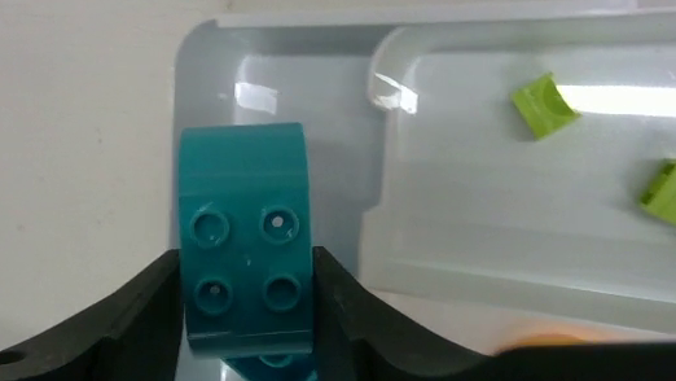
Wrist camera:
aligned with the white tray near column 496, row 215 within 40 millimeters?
no
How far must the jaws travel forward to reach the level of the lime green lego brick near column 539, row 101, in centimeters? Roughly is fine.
3
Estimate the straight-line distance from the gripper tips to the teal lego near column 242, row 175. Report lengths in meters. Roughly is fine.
0.03
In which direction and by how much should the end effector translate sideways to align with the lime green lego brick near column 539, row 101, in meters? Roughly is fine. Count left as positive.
-0.09
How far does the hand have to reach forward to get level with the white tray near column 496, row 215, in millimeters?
21
